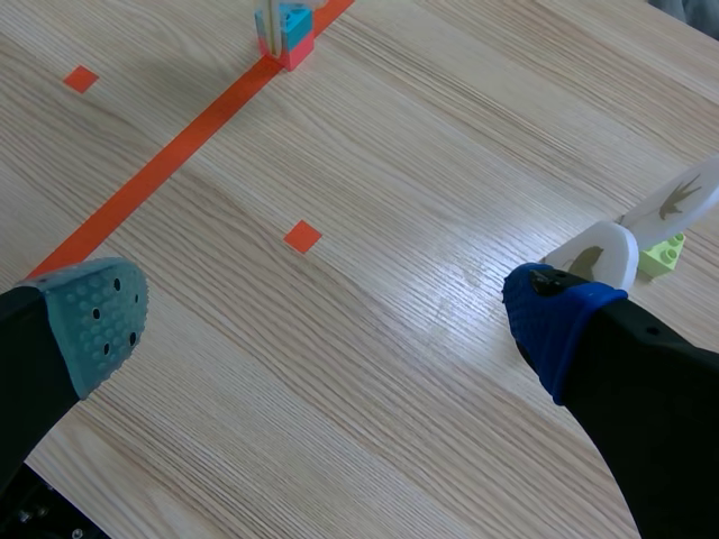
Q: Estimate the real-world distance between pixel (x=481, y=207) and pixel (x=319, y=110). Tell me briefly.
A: distance from pixel (x=481, y=207) to pixel (x=319, y=110) is roughly 14.9 cm
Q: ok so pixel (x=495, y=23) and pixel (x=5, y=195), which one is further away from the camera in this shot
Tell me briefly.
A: Of pixel (x=495, y=23) and pixel (x=5, y=195), the more remote from the camera is pixel (x=495, y=23).
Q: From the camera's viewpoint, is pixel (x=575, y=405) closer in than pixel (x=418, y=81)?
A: yes
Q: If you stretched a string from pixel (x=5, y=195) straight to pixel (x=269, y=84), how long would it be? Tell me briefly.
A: As the crow flies, pixel (x=5, y=195) to pixel (x=269, y=84) is 20.6 cm.
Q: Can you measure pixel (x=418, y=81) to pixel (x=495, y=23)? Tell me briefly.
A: A string stretched from pixel (x=418, y=81) to pixel (x=495, y=23) would measure 10.6 cm.
